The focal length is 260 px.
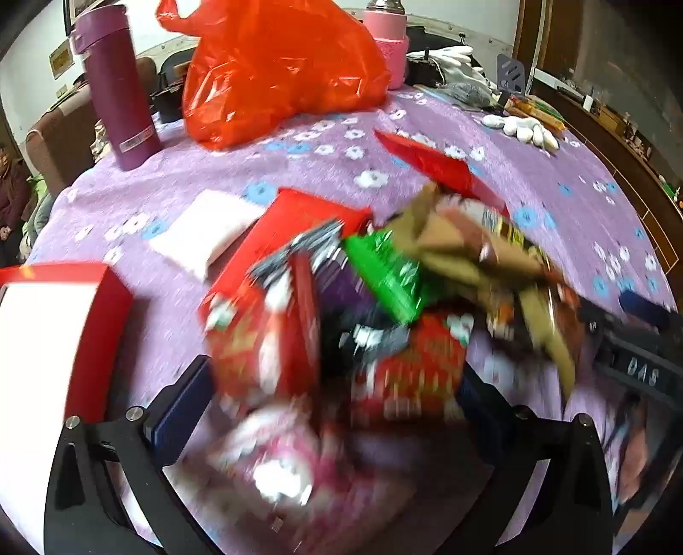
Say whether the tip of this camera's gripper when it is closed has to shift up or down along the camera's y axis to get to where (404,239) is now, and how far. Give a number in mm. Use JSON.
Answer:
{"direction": "up", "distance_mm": 51}

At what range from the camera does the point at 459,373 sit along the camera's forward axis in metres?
0.085

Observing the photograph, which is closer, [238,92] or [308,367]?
[308,367]

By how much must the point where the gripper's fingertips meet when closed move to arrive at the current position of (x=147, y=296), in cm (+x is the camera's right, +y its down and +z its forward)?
(-11.0, -2.5, 0.3)

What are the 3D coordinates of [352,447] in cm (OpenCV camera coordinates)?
(1.0, 6.9, 9.3)

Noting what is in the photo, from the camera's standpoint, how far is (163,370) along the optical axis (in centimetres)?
10.9

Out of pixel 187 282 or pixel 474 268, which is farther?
pixel 187 282

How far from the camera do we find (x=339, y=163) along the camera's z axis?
199 mm

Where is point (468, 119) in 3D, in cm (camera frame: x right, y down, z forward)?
(17.2, -19.7, 24.5)

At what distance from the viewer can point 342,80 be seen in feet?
0.766

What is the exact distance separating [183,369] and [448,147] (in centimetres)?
28.6

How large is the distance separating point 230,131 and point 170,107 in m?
0.206

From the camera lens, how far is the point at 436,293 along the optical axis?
0.316 feet

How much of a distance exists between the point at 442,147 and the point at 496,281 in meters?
0.193

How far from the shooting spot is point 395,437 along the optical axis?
0.094 metres

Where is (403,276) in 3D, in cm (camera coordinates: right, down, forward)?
(2.8, -0.1, 9.6)

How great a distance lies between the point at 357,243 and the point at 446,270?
37mm

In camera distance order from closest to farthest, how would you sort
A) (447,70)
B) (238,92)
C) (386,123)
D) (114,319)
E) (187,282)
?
(114,319) → (187,282) → (238,92) → (386,123) → (447,70)

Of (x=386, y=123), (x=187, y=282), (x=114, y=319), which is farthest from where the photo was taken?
(x=386, y=123)

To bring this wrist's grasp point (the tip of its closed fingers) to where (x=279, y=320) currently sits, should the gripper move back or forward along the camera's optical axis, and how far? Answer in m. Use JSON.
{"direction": "back", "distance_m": 0.047}

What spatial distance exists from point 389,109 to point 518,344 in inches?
11.33

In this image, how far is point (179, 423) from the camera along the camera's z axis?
68 millimetres

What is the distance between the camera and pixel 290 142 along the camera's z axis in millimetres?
227

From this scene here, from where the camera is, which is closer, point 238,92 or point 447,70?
point 238,92

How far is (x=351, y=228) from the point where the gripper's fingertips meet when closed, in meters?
0.065

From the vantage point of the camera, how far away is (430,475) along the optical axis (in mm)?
83

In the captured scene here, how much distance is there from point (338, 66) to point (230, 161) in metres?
0.166
